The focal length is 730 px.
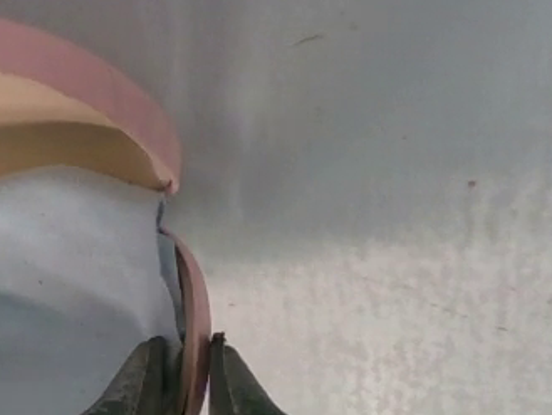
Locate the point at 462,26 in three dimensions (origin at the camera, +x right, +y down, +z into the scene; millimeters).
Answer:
(30, -30, 126)

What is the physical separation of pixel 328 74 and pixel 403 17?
0.053 feet

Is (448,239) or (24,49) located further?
(448,239)

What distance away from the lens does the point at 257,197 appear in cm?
15.3

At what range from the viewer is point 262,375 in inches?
7.08

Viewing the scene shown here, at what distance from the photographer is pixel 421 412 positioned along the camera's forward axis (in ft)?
0.57

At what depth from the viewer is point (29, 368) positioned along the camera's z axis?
159mm

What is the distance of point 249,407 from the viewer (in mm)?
103

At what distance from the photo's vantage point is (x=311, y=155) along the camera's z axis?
14.5 centimetres

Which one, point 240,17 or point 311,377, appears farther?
point 311,377

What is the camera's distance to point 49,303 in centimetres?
15.5

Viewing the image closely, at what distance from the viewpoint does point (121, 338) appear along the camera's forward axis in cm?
15.1

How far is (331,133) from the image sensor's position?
0.14m

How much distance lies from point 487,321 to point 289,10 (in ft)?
0.25

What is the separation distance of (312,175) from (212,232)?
1.09 inches

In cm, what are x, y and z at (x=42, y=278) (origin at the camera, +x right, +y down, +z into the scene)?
(-5.1, 1.5, 15.2)

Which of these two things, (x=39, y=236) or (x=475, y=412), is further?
(x=475, y=412)

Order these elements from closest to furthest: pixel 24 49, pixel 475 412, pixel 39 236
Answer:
1. pixel 24 49
2. pixel 39 236
3. pixel 475 412

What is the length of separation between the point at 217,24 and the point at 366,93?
3.0cm

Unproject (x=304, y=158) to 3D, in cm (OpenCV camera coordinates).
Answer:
(0.5, -0.9, 14.5)

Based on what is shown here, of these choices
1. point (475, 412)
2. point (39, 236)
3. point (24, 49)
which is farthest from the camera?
point (475, 412)

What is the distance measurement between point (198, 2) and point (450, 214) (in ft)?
0.20

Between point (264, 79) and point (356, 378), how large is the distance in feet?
0.25
